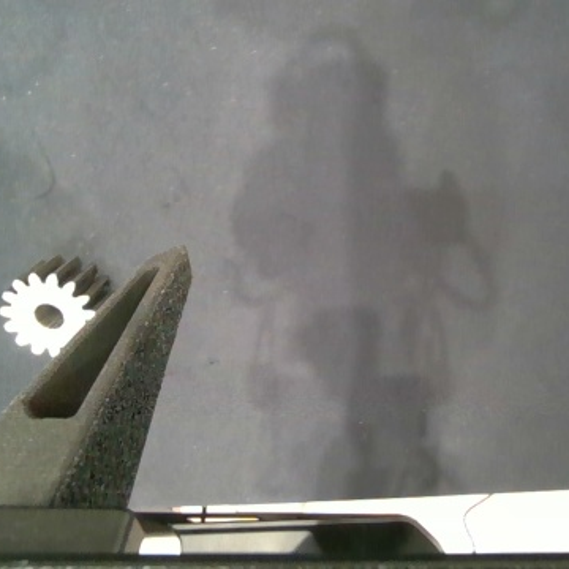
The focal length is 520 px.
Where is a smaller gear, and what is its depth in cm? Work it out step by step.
Location: (52, 299)
Opposite edges: (16, 338), (81, 268)
Apparent span = sqrt((81 - 16)**2 + (338 - 268)**2) = 96 px
True span ~ 5.1 cm
Depth = focal length * true span / apparent span = 520 * 5.1 / 96 = 27.6 cm
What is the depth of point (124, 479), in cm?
8.8
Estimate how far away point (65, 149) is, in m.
0.27
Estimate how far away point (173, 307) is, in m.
0.12
